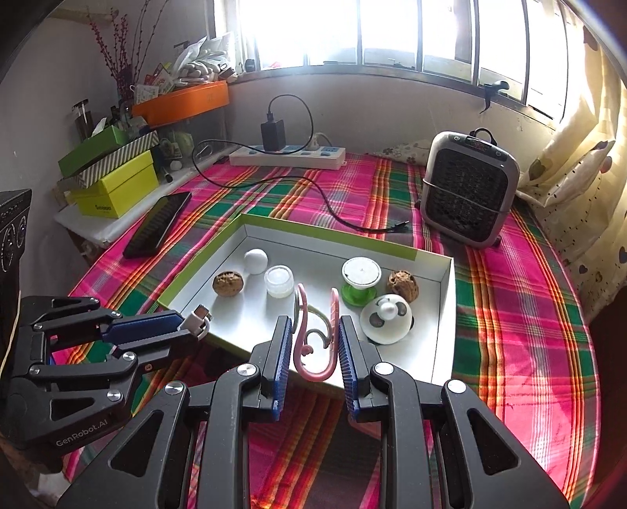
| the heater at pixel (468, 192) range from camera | 9.0 in. |
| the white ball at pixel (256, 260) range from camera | 9.2 in. |
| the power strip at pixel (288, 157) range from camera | 17.8 in. |
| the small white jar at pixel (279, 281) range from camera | 8.6 in. |
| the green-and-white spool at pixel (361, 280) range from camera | 7.7 in. |
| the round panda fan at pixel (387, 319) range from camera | 7.1 in. |
